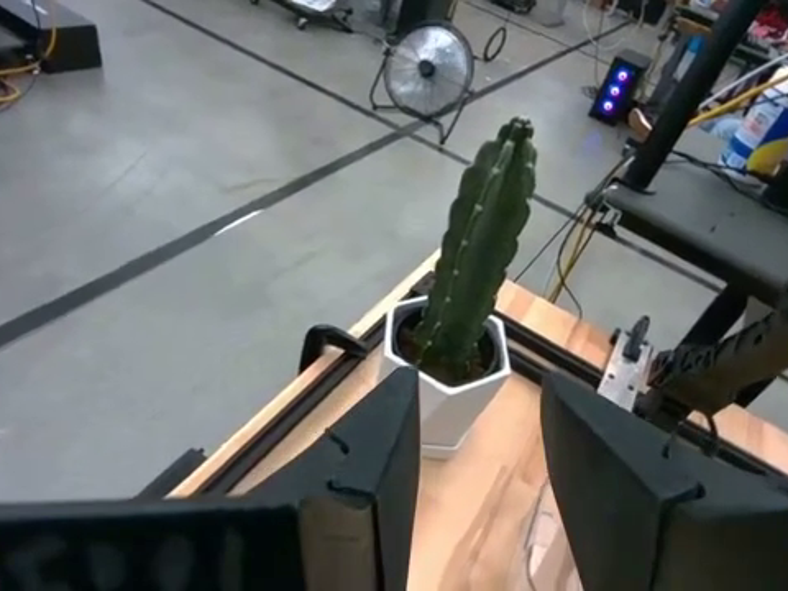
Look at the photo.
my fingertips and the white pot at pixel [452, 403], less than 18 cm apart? Nope
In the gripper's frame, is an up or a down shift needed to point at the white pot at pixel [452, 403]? Down
